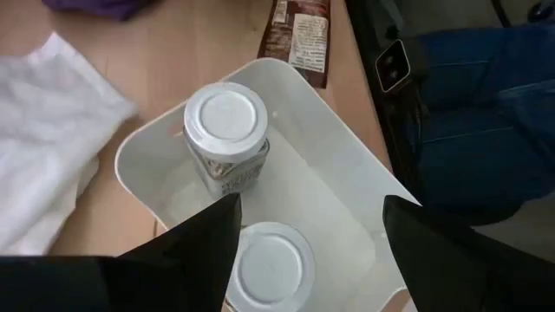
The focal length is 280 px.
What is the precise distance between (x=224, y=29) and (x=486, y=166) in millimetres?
520

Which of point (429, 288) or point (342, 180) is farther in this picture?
point (342, 180)

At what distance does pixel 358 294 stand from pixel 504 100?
21.23 inches

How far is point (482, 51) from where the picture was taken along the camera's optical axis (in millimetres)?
585

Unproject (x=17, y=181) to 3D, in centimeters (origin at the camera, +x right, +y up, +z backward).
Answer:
(-18.7, -1.6, -19.8)

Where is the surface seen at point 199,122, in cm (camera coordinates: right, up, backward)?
(-4.3, 1.9, -14.8)

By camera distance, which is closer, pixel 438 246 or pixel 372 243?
pixel 438 246

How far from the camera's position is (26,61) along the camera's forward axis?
0.246 meters

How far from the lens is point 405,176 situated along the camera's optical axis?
0.293 metres

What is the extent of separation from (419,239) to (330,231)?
0.185 metres

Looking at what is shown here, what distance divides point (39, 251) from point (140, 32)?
8.57 inches

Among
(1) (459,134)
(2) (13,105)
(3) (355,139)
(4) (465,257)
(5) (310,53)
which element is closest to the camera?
(4) (465,257)

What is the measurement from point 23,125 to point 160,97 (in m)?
0.104

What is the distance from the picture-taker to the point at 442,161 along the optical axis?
20.21 inches

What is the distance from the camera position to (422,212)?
8.6cm

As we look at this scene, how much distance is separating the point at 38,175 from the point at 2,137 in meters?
0.040

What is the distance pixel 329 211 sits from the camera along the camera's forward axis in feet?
0.871

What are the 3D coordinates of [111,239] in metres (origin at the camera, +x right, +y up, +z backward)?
(-0.134, -0.064, -0.221)

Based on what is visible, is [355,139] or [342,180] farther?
[342,180]

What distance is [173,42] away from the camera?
29.2cm

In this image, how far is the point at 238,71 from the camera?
0.653ft

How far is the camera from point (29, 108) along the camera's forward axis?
22.8 centimetres

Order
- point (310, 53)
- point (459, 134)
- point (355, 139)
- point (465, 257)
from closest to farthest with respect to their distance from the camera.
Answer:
point (465, 257)
point (355, 139)
point (310, 53)
point (459, 134)
